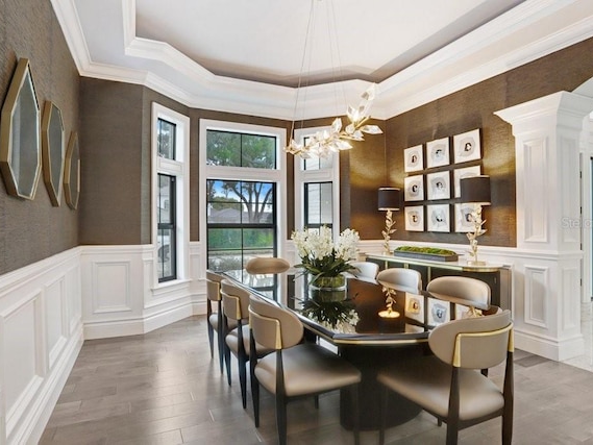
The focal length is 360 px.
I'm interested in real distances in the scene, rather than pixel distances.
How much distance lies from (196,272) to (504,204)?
4.09m

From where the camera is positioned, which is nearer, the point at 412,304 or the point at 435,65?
the point at 412,304

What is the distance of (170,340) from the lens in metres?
4.01

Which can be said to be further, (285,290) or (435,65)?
(435,65)

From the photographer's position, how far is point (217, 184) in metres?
5.51

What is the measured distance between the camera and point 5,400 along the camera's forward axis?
5.74 feet

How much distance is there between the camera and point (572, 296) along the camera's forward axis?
362 cm

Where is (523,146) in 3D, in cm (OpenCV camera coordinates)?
(239, -80, 380)

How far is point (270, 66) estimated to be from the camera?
485 cm

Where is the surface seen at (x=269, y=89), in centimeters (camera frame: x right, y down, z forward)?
(-40, -194, 518)

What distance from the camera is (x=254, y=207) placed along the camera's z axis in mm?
5781

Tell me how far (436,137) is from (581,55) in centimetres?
176

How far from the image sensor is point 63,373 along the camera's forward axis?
288cm

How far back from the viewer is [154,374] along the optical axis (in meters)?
3.09

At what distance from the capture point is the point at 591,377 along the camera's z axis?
10.1 feet

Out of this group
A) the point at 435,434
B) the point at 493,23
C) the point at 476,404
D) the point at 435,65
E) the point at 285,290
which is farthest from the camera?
the point at 435,65

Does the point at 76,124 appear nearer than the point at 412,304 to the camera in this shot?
No

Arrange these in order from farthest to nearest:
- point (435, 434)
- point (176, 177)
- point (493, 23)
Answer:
point (176, 177) > point (493, 23) > point (435, 434)

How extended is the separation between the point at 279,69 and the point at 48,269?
12.5 feet

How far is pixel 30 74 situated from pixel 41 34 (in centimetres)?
58

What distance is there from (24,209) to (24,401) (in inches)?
43.6

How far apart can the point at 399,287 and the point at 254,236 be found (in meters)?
3.10

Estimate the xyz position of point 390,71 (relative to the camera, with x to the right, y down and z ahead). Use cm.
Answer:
(134, -216, 511)
